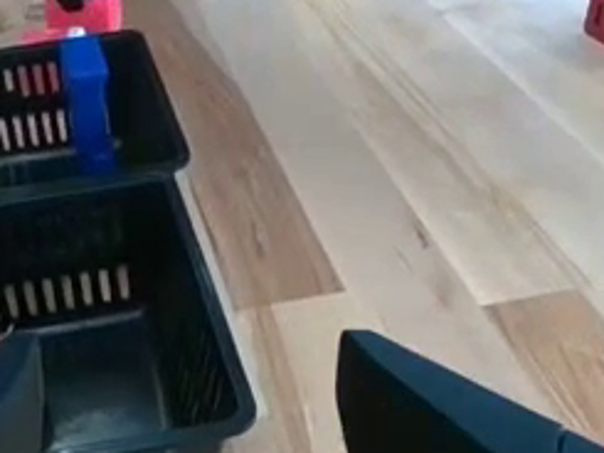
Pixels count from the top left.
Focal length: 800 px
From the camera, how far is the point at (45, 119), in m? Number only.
0.358
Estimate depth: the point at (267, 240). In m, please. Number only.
0.331
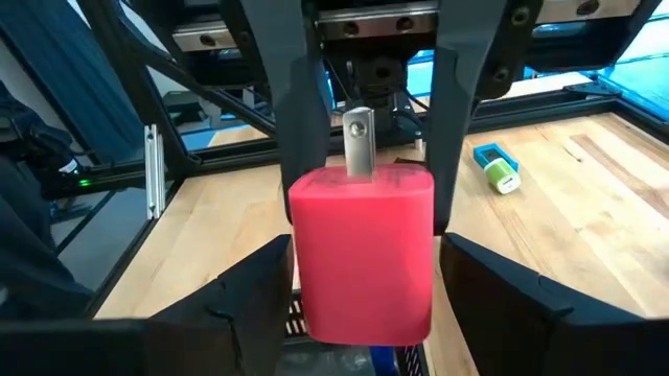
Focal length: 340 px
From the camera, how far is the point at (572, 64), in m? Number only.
0.132
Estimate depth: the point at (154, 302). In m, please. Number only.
0.377
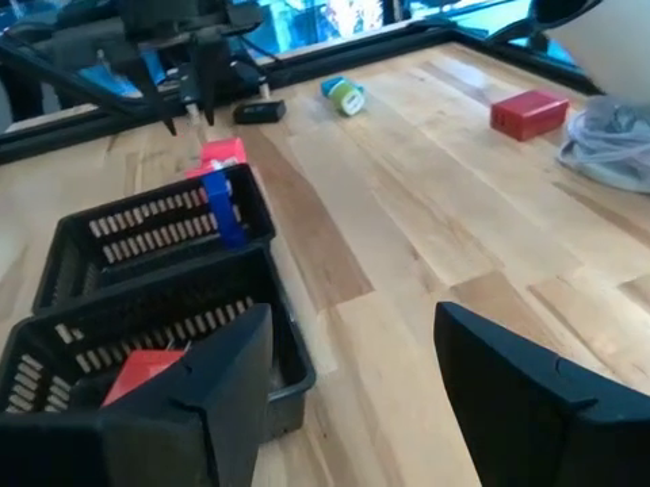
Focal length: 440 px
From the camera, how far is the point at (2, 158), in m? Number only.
0.585
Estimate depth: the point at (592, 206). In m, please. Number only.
0.329
